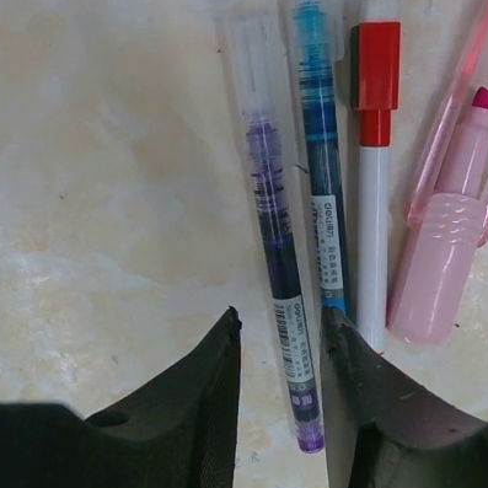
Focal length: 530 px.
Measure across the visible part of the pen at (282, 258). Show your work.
Real span ≈ 14.2 cm
Edge pixels: (252, 13), (306, 451)
Apparent span = √((306 - 252)² + (451 - 13)²) = 441 px
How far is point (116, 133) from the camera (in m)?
0.159
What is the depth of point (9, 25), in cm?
15.0
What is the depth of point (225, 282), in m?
0.174
